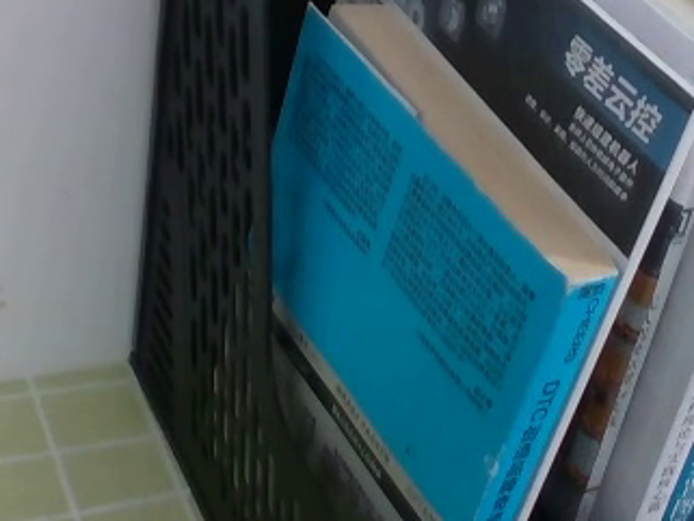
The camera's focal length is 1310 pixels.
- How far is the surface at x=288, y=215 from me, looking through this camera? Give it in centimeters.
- 51.8 cm.
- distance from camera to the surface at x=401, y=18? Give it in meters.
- 0.499 m.
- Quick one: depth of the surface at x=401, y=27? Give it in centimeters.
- 49.3 cm.
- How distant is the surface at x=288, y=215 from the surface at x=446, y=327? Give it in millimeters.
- 113 mm.
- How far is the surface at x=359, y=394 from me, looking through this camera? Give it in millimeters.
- 480 mm.
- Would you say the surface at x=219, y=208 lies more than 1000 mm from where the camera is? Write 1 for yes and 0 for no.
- 0
